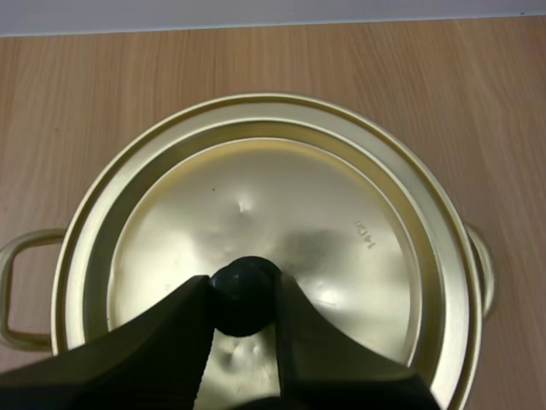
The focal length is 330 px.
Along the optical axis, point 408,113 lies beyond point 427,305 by 11cm.
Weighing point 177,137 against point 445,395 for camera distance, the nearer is point 445,395.
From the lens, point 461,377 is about 14cm away.
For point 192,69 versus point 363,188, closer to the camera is point 363,188.
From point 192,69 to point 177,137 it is 12cm.
